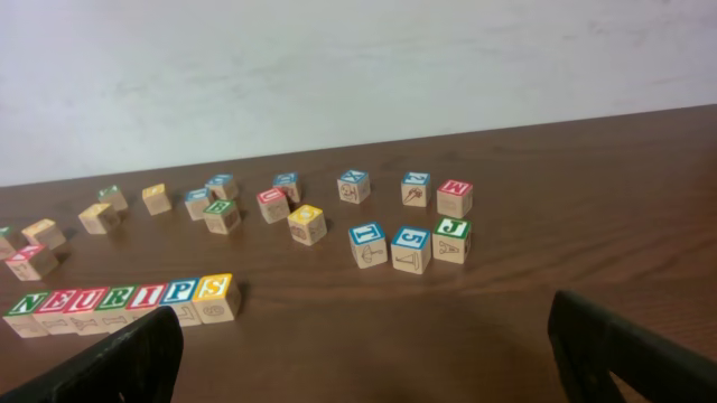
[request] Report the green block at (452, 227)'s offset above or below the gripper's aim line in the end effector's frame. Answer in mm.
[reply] 95 millimeters down
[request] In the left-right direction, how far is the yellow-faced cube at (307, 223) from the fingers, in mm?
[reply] 52 millimeters left
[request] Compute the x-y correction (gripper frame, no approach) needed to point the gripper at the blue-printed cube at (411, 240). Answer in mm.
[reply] 51 millimeters right, 103 millimeters down
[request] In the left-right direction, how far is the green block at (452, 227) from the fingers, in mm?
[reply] 90 millimeters right
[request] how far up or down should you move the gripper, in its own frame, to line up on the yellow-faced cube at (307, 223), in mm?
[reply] 112 millimeters down
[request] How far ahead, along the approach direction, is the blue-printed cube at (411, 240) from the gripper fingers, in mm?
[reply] 220 millimeters
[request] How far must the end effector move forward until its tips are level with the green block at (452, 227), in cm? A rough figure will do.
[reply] 23 centimeters
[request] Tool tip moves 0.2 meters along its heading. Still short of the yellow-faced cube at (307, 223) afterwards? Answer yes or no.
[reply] yes
